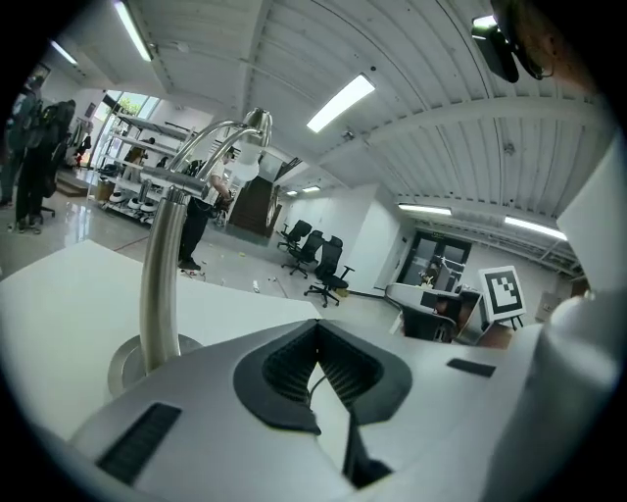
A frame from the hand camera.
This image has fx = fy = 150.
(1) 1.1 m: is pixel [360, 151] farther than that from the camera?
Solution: yes
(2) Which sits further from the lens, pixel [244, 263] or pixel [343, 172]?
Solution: pixel [343, 172]
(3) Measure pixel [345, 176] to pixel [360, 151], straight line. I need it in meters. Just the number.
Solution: 1.28
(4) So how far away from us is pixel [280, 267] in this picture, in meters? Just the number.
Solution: 3.35
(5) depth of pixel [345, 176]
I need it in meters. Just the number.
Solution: 3.73
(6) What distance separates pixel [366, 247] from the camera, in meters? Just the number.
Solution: 3.47
